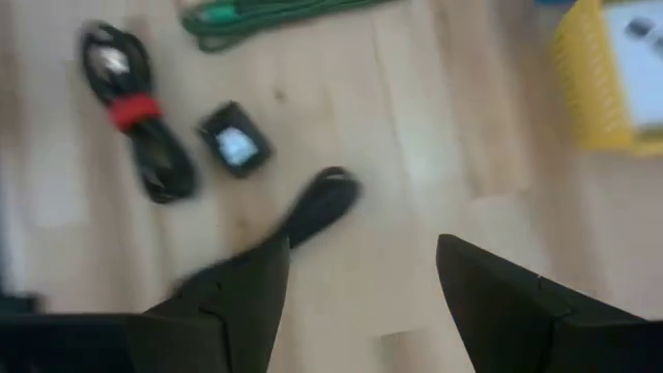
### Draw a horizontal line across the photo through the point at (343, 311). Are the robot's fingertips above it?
yes

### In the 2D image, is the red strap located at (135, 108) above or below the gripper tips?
above

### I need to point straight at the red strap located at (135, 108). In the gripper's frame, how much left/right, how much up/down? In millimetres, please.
left by 134 / up by 30

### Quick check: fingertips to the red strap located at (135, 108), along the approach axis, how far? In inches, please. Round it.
5

